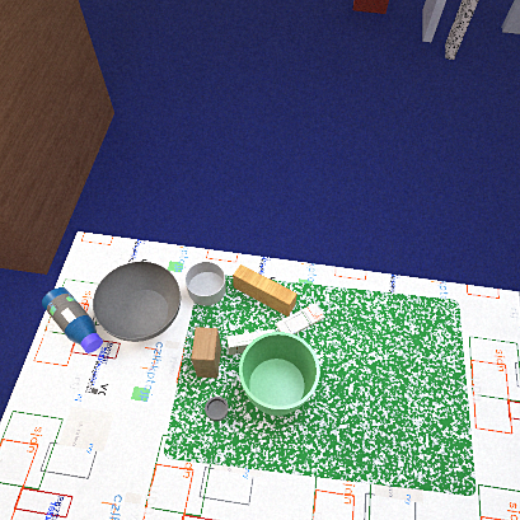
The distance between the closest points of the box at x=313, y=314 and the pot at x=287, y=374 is 2.9 centimetres.
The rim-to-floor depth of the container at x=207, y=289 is 3.2 centimetres.
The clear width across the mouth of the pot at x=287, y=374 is 10.1 centimetres.
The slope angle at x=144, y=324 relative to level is 0 degrees.
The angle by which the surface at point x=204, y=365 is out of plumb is 1 degree.
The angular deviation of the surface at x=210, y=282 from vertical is 90 degrees.
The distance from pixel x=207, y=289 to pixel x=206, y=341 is 14.5 centimetres.
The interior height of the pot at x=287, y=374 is 7.4 centimetres.
